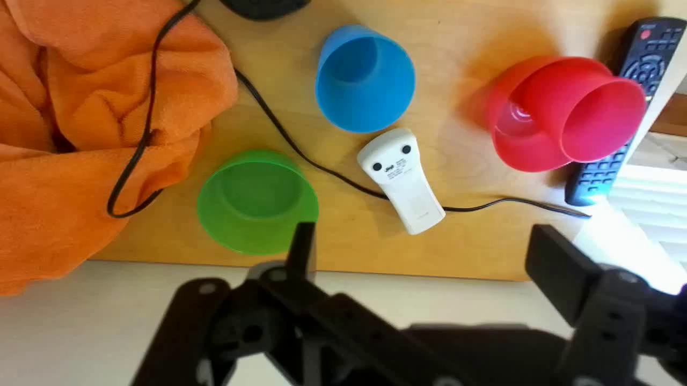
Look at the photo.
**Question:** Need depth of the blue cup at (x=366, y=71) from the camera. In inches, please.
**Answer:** About 14.8 in.

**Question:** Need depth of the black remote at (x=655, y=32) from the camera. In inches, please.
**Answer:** About 14.5 in.

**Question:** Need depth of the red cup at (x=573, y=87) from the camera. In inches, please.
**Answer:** About 13.5 in.

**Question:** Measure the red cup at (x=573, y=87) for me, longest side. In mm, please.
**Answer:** My estimate is 101 mm.

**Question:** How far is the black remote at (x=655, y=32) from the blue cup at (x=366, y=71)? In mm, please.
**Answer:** approx 271 mm

